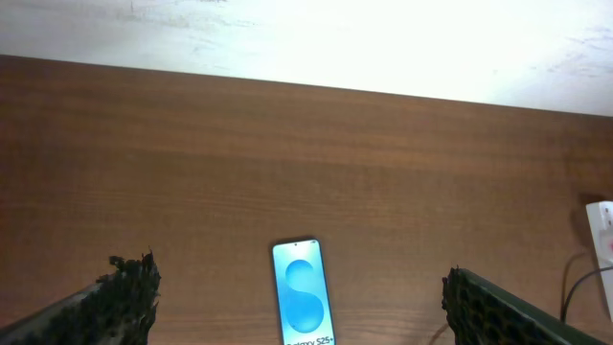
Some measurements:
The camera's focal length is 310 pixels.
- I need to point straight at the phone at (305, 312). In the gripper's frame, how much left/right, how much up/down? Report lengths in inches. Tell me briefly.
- Shift 0.1 in to the left and 12.2 in down.
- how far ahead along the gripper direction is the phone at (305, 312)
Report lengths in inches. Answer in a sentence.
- Along the gripper's pointing direction, the phone at (305, 312) lies ahead of the fingertips by 9.7 in.
